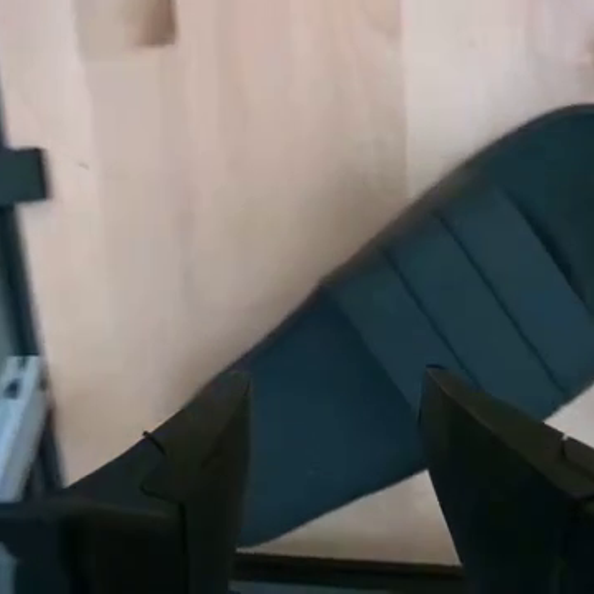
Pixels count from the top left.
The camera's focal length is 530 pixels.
Operator: Could you estimate how far the black slide seen at (x=502, y=289) is from the fingertips of the gripper?
A. 13.7 centimeters
B. 21.5 centimeters
C. 5.6 centimeters
D. 8.8 centimeters
Robot: D
